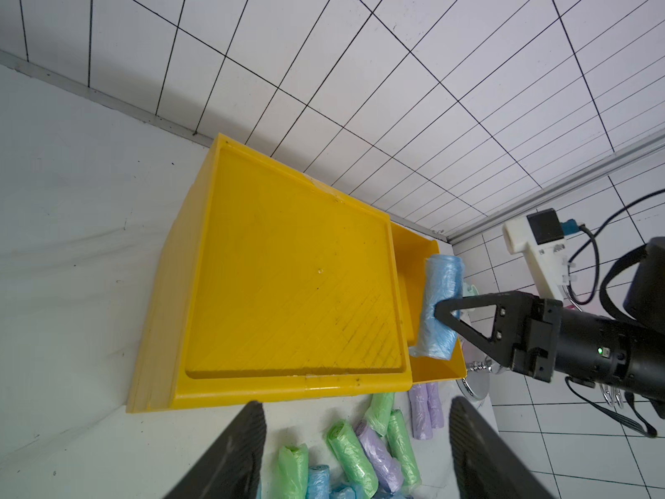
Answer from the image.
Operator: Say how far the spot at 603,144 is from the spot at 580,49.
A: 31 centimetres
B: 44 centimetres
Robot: A
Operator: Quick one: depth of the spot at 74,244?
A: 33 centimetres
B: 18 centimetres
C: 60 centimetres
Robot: A
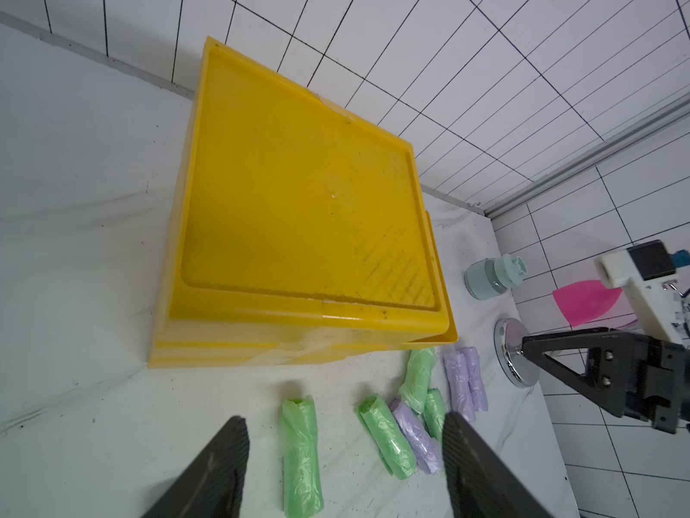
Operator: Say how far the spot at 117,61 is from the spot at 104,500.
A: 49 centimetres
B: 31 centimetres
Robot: A
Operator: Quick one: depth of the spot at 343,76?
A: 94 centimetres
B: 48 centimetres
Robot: B
